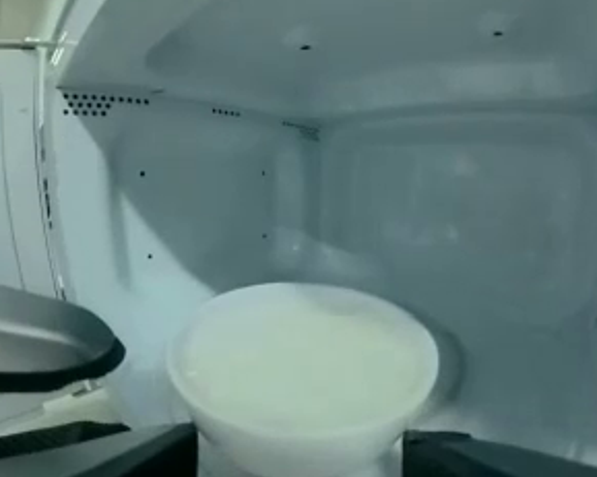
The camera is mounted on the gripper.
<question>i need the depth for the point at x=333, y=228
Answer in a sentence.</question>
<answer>The camera is 348 mm from the point at x=333, y=228.</answer>
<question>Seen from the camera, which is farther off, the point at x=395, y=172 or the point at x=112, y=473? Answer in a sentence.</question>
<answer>The point at x=395, y=172 is more distant.</answer>
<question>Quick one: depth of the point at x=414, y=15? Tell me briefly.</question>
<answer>137 mm or so.</answer>
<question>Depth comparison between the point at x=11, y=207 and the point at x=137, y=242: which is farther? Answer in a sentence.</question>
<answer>I think the point at x=137, y=242.</answer>
